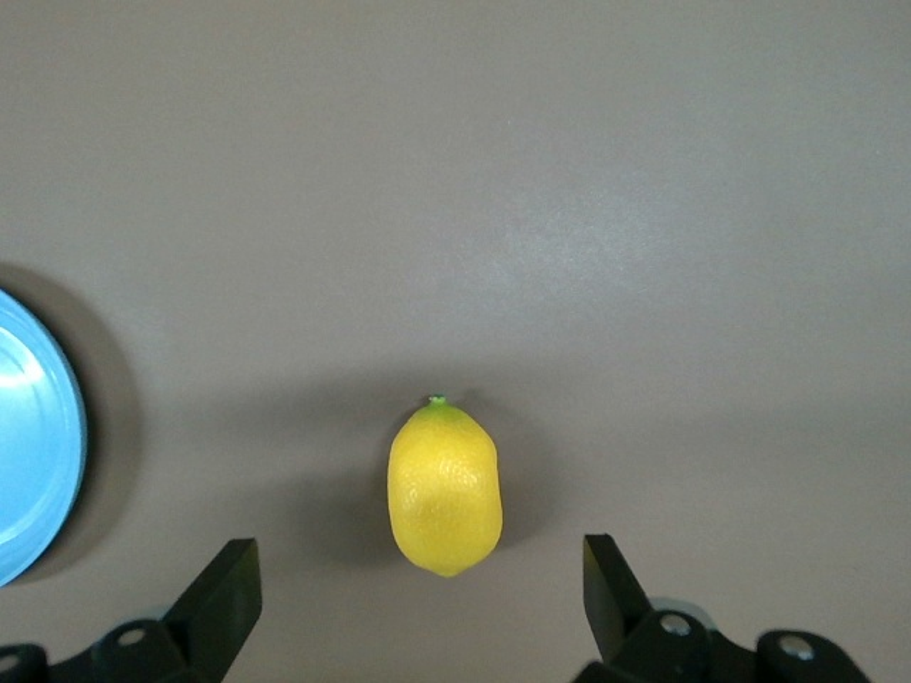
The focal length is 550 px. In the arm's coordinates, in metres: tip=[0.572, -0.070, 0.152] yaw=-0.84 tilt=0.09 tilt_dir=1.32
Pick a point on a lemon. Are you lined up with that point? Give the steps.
Lemon: at (444, 480)
Going straight down, the gripper lands at: (445, 458)
Error right in the picture: about 0.000 m
Error up in the picture: about -0.009 m
Picture right, in the arm's axes = (cos(yaw), sin(yaw)) = (cos(-0.84), sin(-0.84)) = (0.667, -0.745)
Picture up, in the arm's axes = (-sin(yaw), cos(yaw)) = (0.745, 0.667)
Move = error right * picture right + error up * picture up = 0.000 * (0.667, -0.745) + (-0.009) * (0.745, 0.667) = (-0.007, -0.006) m
Target = tip + move = (0.572, -0.070) + (-0.007, -0.006) = (0.565, -0.076) m
Distance to move = sqrt((-0.007)^2 + (-0.006)^2) = 0.009 m
Lined up (within 0.02 m)? 0.009 < 0.02, so yes
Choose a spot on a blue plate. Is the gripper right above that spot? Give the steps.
Blue plate: at (43, 411)
Going straight down, the gripper lands at: (445, 458)
Error right in the picture: about -0.237 m
Error up in the picture: about 0.017 m
Picture right, in the arm's axes = (cos(yaw), sin(yaw)) = (cos(-0.84), sin(-0.84)) = (0.667, -0.745)
Picture up, in the arm's axes = (-sin(yaw), cos(yaw)) = (0.745, 0.667)
Move = error right * picture right + error up * picture up = -0.237 * (0.667, -0.745) + 0.017 * (0.745, 0.667) = (-0.145, 0.188) m
Target = tip + move = (0.572, -0.070) + (-0.145, 0.188) = (0.427, 0.118) m
Distance to move = sqrt((-0.145)^2 + 0.188^2) = 0.237 m
Lined up (within 0.02 m)? 0.237 >= 0.02, so no
